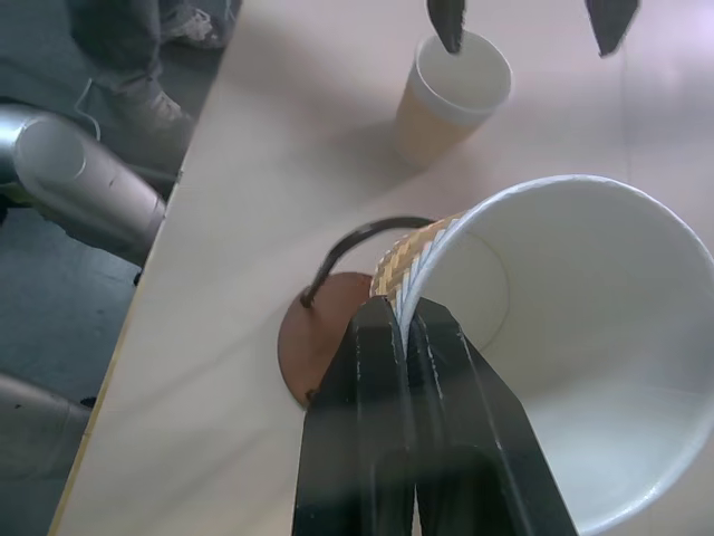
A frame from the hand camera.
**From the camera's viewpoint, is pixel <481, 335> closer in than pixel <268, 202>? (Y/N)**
Y.

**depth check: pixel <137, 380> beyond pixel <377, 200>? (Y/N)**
N.

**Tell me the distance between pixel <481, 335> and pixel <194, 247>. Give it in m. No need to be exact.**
0.21 m.

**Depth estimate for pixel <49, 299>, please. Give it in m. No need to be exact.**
0.90 m.

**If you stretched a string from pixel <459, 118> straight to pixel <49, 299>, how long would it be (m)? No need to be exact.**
0.93 m.

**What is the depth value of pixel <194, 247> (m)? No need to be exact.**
0.30 m.

